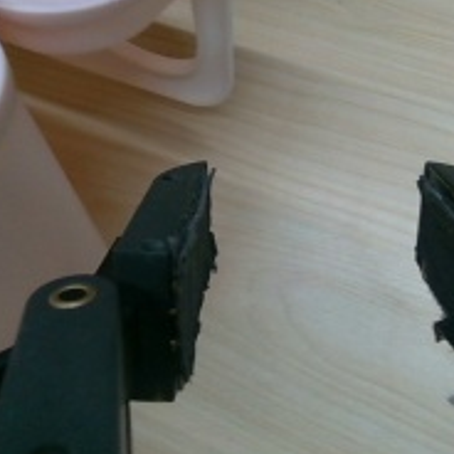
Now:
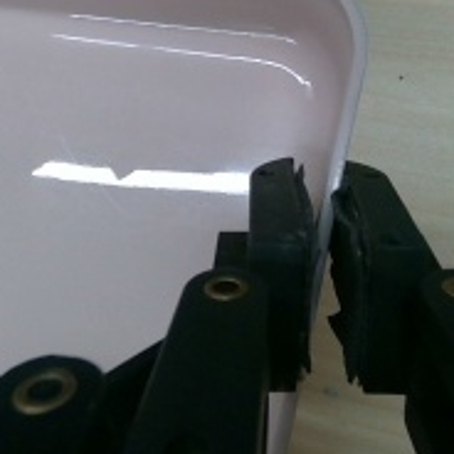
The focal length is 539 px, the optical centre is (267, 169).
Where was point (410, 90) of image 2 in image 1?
[342, 8]
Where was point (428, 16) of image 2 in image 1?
out of view
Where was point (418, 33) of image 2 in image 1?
out of view
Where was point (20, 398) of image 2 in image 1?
on the gripper
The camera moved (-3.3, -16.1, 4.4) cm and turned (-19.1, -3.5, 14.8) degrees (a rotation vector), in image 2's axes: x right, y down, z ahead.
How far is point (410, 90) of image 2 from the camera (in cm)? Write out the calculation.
In image 1: (342, 8)
Lens distortion: small
With the camera's turn undone = (342, 8) rotated by (19.1, 3.5, -14.8) degrees = (314, -242)
Shift in y = -242 - 90 = -332 px
Pixels from centre = -242 - 169 = -411 px
Depth = (focal length · move down - pixels from centre · move ahead) / shift = (539 · (-16.1) - (-411) · 4.4) / (-332) = (-8677.9 - (-1808.4)) / (-332) = -6869.5 / (-332) = 20.7 cm
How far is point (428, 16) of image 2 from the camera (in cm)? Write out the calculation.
In image 1: out of view, so can't triangulate
Estimated depth ≈ 21.2 cm
